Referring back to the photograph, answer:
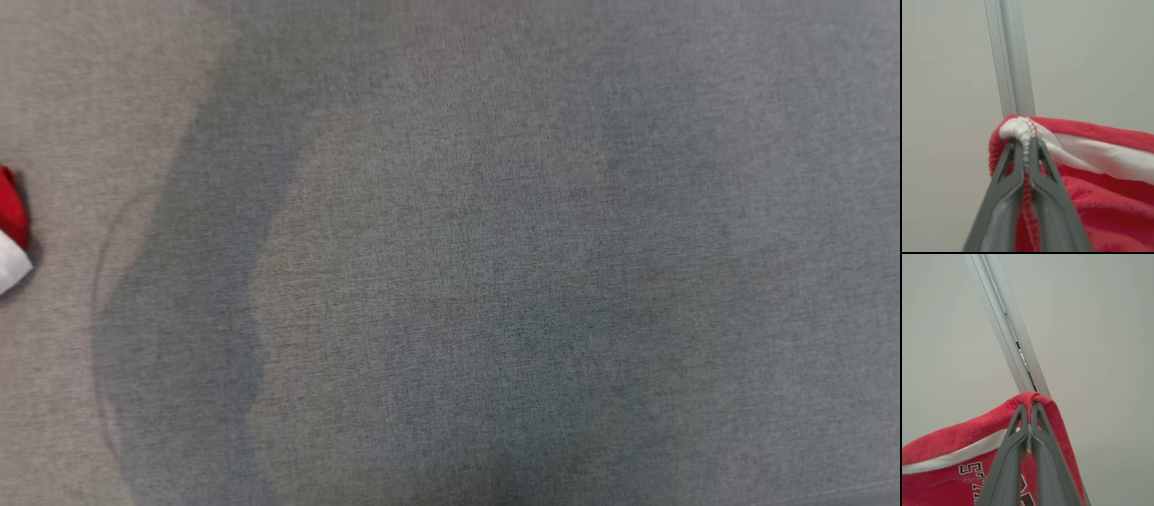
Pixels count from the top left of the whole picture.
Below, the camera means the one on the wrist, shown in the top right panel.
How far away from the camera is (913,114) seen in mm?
331

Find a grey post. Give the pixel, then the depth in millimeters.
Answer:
(1005,35), 408 millimeters

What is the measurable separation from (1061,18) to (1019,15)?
0.095 meters

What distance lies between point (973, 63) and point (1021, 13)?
4.95 inches

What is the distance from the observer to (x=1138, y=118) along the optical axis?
0.603m

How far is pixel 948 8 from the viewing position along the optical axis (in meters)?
0.346

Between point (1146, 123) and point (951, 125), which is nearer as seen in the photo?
point (951, 125)

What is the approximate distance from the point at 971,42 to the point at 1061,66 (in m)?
0.182

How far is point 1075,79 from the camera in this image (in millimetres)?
491

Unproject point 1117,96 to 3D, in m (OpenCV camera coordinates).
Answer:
(0.202, -0.066, 0.559)

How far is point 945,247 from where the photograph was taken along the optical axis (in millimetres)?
365

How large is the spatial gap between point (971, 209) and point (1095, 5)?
0.452 m

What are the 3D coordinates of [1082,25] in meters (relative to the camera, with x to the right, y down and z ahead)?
(0.109, -0.203, 0.491)

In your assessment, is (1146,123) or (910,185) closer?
(910,185)

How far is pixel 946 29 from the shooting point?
0.346 meters

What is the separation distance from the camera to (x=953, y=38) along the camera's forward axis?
0.353 meters

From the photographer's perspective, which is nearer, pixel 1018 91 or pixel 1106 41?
pixel 1018 91

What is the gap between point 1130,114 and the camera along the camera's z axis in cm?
58.6
